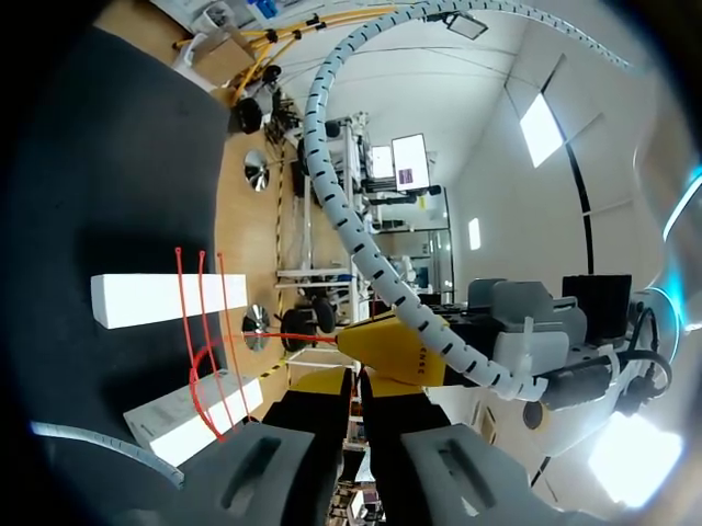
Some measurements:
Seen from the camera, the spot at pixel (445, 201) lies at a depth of 5.35 metres.
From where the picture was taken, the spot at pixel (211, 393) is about 0.31 metres away.
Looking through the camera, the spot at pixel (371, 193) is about 3.10 metres away.
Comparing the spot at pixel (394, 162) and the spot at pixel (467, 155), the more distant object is the spot at pixel (467, 155).
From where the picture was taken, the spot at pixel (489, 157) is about 2.87 metres away.
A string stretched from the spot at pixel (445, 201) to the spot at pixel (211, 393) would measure 5.94 metres.
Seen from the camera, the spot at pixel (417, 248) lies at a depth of 5.62 metres.
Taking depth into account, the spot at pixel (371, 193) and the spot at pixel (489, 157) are 2.01 metres apart.
